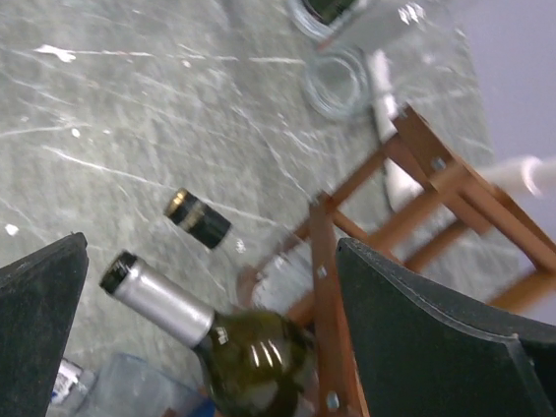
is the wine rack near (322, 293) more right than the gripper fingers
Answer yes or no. yes
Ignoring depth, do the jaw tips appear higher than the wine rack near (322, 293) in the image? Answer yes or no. yes
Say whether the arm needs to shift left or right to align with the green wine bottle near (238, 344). right
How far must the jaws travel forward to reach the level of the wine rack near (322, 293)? 2.0 in
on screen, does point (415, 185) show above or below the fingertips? above
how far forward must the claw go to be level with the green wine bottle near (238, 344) 0.6 in
